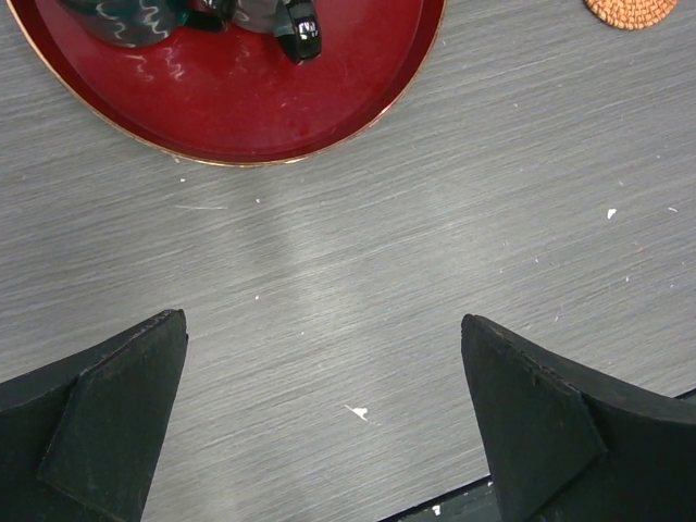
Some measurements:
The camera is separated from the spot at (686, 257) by 44.5 centimetres.
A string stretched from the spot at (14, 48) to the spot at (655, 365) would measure 58.5 centimetres.
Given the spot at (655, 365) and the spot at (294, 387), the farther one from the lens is the spot at (655, 365).
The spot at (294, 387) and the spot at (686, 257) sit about 38.0 centimetres from each other.
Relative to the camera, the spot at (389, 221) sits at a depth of 37.6 centimetres.
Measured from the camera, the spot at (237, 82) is 33.6 centimetres away.
